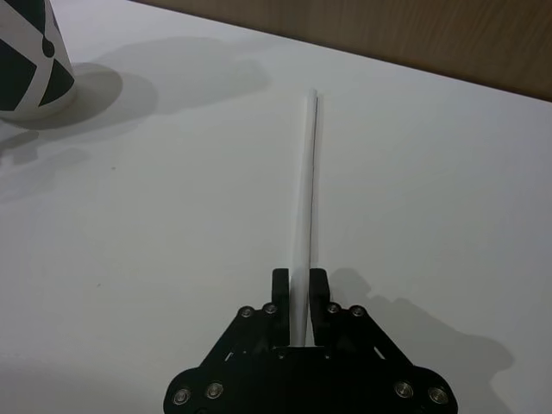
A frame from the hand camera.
quick check: the point at column 28, row 40 or the point at column 459, row 341 closer to cam?
Answer: point at column 459, row 341
How far does the straw located at column 308, row 191 lie from the point of view of this shot? Report lengths in cm.
Answer: 22.7
Along the viewing direction, how far away is the point at column 232, row 97? Report lengths in cm.
Answer: 28.6
Camera distance of the point at column 448, row 68? Report lengths in cm.
Answer: 31.3
If I'm looking through this camera, how far away is the point at column 365, row 90? Report lengths in cm.
Answer: 29.8
